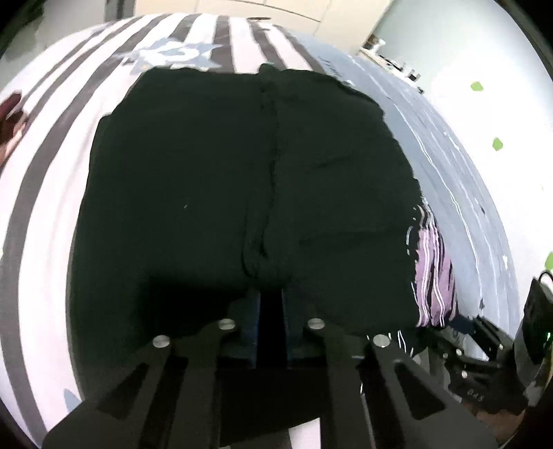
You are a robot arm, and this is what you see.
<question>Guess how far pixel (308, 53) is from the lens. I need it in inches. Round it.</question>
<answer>Around 16 inches.</answer>
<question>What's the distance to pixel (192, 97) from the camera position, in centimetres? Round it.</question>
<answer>18 centimetres or so.</answer>
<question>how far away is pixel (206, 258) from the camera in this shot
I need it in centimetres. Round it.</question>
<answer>Estimated at 12 centimetres.</answer>
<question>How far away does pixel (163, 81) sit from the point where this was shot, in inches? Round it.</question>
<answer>7 inches.</answer>
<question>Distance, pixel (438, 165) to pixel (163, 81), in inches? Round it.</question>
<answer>approx 22 inches</answer>
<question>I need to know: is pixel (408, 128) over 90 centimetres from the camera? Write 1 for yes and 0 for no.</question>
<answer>0</answer>
